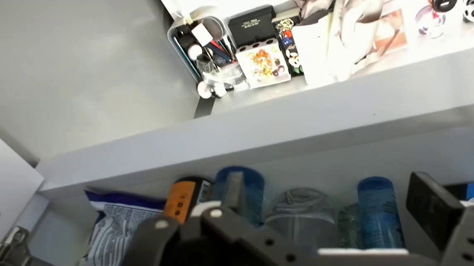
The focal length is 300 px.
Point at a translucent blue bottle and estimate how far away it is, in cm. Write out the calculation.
Location: (382, 233)
Opposite edges: (360, 215), (397, 211)
Apparent size = sqrt((397 - 360)**2 + (215 - 211)**2) = 37 px
True size ~ 3.0 cm
Depth = focal length * true size / apparent size = 300 * 3.0 / 37 = 24.3 cm
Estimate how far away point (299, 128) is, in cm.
24.9
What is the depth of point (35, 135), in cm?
40.7
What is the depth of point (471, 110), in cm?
20.4
